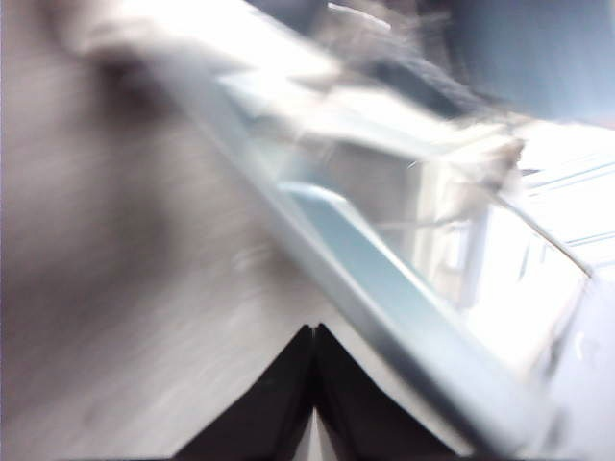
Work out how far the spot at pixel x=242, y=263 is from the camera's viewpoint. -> 19.6 cm
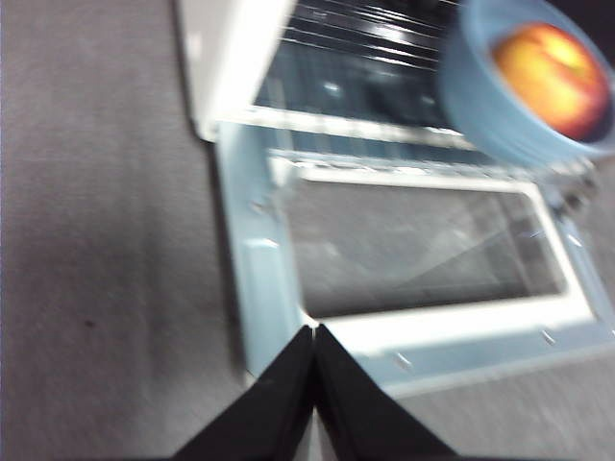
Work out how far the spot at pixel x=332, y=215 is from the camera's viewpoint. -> 32.1 cm
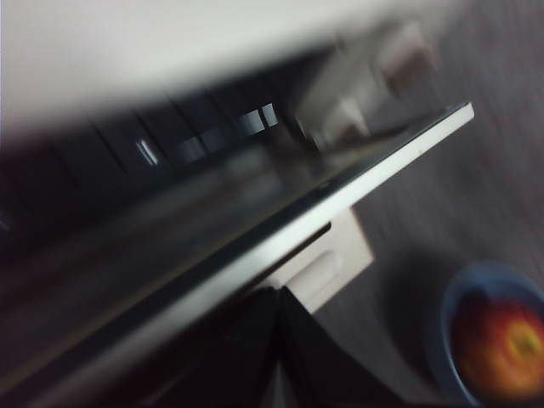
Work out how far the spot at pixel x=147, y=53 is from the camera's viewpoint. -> 12.1 cm
